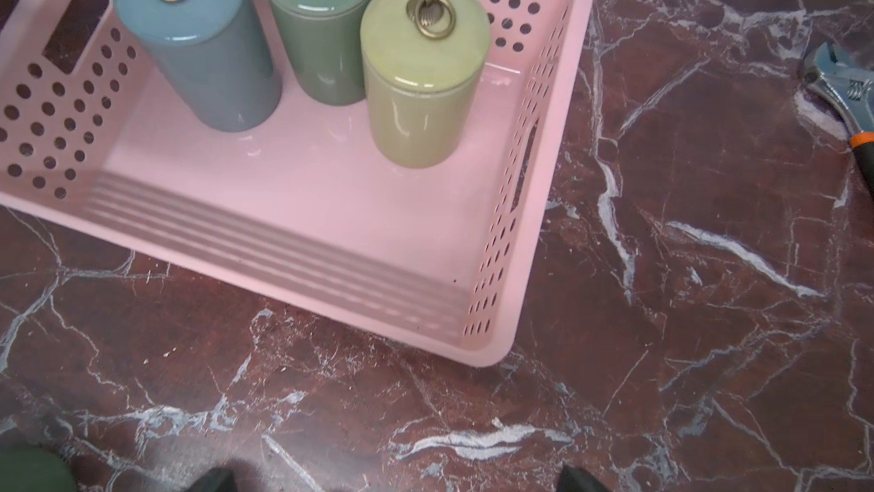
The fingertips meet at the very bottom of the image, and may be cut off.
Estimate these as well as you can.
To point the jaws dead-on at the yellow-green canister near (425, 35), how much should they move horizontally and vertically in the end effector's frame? To line the gripper up with the yellow-green canister near (425, 35) in its own frame, it should move 15 mm right and 123 mm up.
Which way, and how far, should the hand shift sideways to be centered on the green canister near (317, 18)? 51 mm left, approximately.
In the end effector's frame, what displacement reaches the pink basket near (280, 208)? About 95 mm left, 20 mm up and 212 mm forward.
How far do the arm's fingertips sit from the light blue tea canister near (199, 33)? Looks like 254 mm.
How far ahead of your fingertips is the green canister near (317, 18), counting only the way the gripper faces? 201 mm ahead.
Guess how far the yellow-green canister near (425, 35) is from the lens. Roughly 193 mm from the viewpoint.
